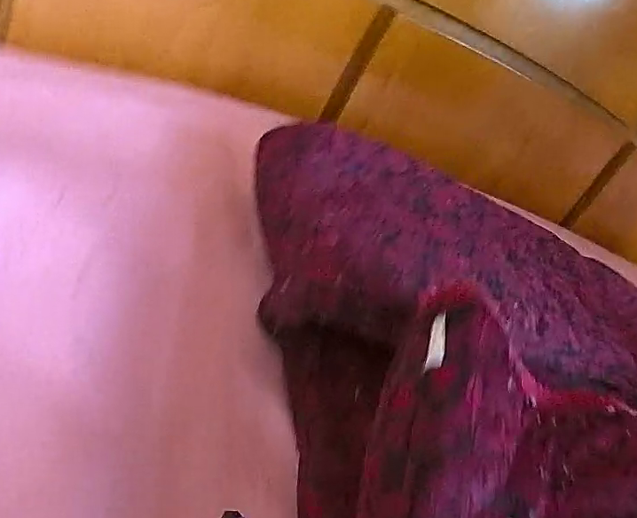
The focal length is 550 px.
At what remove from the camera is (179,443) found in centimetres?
19.9

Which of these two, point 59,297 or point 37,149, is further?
point 37,149

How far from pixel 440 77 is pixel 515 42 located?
9.8cm

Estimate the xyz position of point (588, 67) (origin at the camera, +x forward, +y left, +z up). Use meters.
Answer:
(0.595, -0.319, 0.255)

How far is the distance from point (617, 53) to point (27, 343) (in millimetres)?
682

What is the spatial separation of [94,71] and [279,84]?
21.4cm

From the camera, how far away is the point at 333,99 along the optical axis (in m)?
0.601

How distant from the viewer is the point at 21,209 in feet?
0.862

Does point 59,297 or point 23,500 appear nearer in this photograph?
point 23,500

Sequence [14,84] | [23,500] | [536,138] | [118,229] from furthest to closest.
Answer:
[536,138], [14,84], [118,229], [23,500]

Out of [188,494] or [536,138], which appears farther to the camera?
[536,138]

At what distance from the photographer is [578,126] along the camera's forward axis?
0.647 meters

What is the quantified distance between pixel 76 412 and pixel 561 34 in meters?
0.621

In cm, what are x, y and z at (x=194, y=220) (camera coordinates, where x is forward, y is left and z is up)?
(31.2, 7.1, 2.4)

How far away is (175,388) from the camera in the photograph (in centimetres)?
21.8

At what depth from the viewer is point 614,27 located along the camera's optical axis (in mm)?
559

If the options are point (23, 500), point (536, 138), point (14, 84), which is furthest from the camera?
point (536, 138)

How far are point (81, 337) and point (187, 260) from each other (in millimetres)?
79

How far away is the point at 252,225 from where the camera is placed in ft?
1.091

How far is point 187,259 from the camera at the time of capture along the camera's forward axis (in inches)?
11.19

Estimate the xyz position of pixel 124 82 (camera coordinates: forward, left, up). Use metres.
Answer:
(0.425, 0.162, 0.153)

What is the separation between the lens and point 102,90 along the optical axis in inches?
15.72

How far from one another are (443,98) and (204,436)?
519 mm
